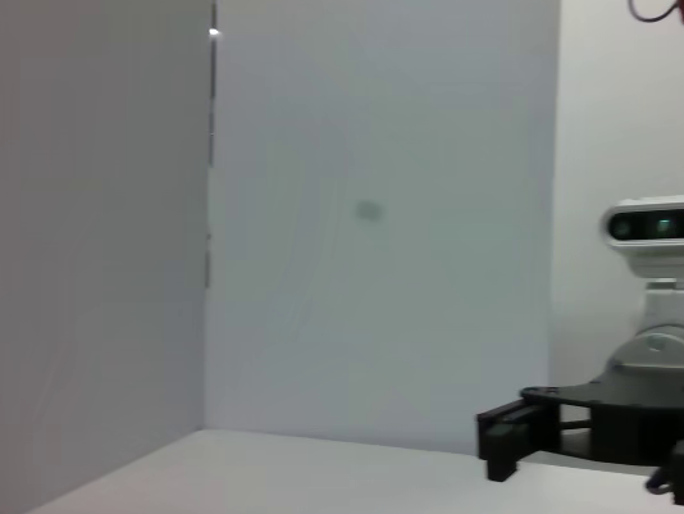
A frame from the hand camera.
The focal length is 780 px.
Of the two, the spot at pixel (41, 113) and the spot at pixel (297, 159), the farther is the spot at pixel (297, 159).
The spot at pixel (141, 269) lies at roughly 82.5 cm from the camera.
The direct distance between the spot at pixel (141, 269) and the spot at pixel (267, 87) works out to 26.4 cm.
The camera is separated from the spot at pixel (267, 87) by 91.8 cm.
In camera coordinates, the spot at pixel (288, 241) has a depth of 92.2 cm.
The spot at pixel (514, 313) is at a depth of 85.6 cm.
